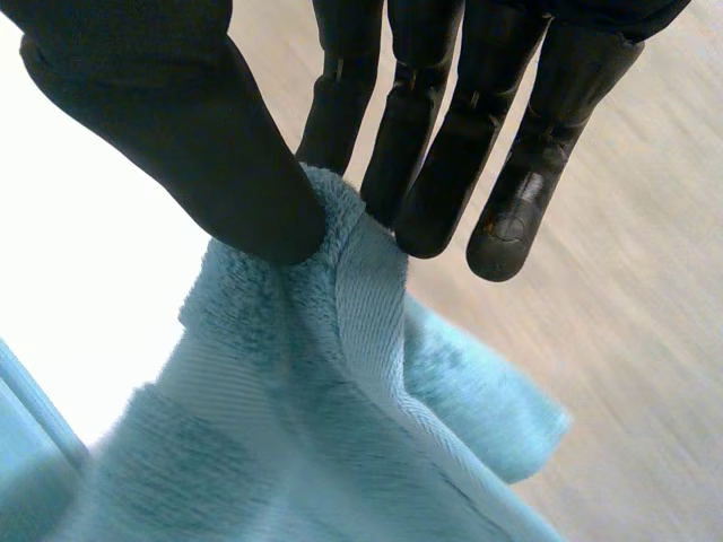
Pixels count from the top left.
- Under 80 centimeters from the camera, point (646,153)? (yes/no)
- Yes.
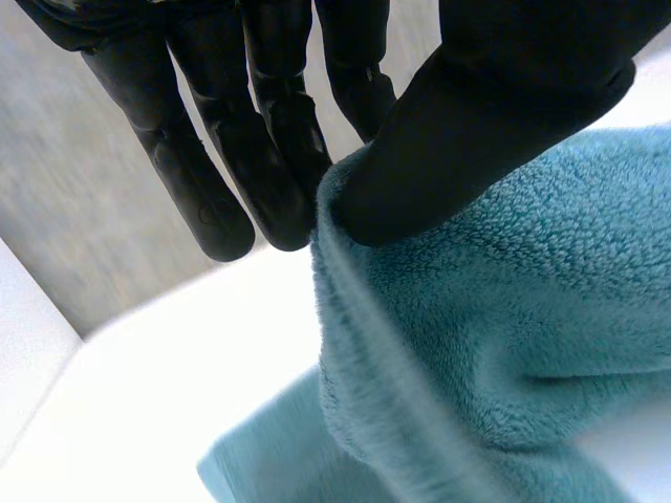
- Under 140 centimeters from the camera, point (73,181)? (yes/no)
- Yes.
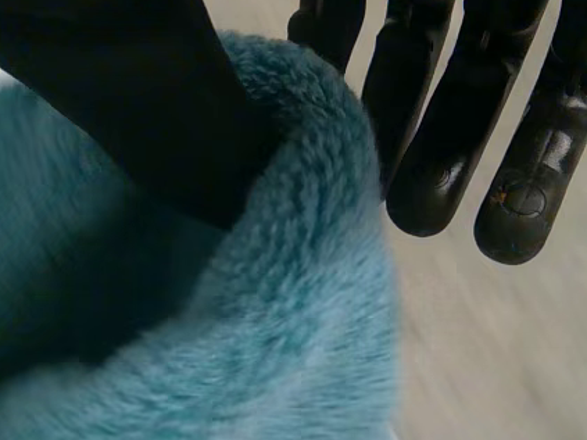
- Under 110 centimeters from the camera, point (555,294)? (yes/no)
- Yes.
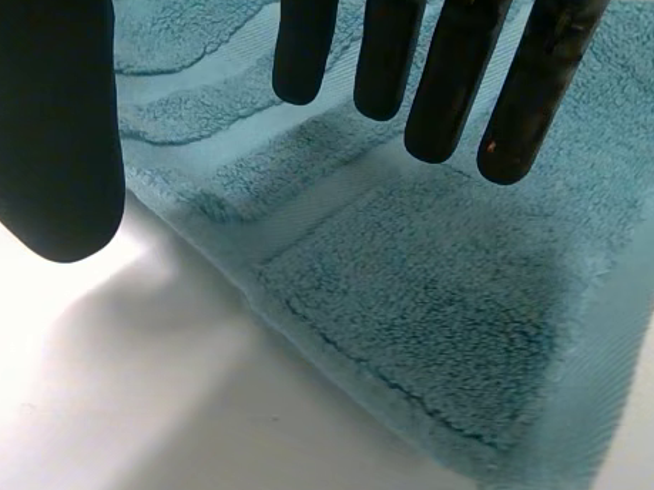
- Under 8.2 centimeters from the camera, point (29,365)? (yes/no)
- No.
